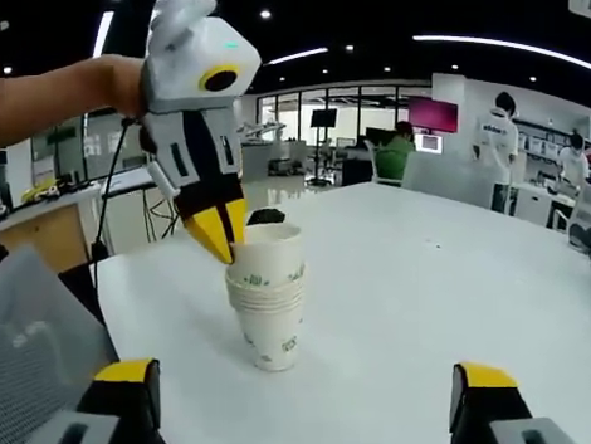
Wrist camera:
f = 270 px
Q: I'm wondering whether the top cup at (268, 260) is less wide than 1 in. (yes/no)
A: no
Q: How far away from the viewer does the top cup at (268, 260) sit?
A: around 8.0 in
